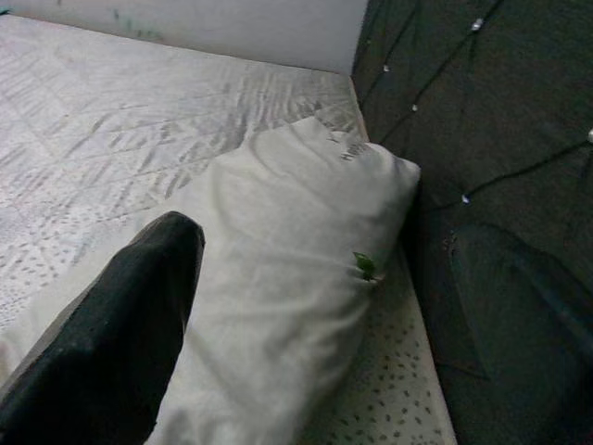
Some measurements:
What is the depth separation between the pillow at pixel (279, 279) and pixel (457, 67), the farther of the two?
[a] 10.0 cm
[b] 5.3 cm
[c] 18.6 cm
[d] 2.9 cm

c

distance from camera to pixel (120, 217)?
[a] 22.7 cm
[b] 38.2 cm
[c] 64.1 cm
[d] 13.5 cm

c

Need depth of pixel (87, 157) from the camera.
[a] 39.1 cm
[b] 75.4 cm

b

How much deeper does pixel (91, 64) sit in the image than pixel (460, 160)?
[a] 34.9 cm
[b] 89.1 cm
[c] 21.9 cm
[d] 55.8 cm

d

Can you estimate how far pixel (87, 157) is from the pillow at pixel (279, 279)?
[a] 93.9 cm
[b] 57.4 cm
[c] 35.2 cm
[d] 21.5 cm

b

